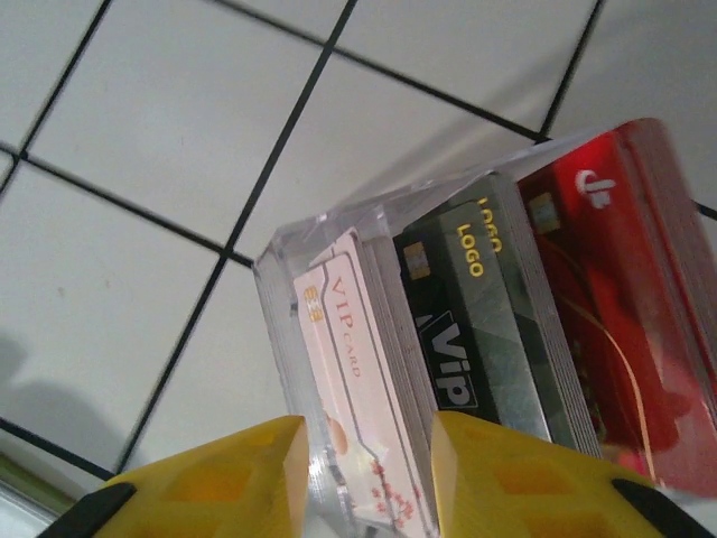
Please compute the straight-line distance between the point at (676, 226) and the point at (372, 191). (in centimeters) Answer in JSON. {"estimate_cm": 11.1}
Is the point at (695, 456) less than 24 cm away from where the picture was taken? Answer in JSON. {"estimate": true}
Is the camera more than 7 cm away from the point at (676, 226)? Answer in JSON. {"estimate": true}
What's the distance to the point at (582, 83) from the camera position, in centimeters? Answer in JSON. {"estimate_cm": 19.0}
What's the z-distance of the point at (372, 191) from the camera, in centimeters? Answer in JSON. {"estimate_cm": 18.6}
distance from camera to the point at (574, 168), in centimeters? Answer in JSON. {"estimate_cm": 11.4}
